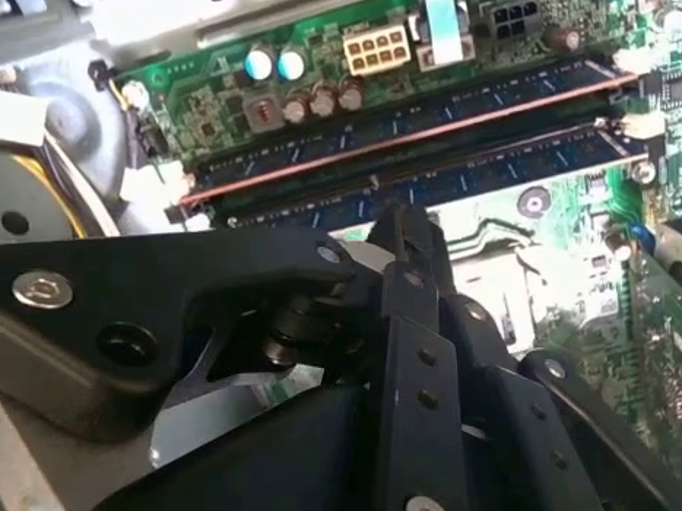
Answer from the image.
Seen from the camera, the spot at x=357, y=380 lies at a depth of 9.4 cm.
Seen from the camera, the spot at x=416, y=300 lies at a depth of 10.8 cm.
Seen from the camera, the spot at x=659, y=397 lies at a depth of 21.3 cm.
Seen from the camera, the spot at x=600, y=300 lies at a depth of 22.1 cm.
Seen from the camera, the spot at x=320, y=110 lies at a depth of 17.8 cm.
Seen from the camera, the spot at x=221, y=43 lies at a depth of 18.5 cm.
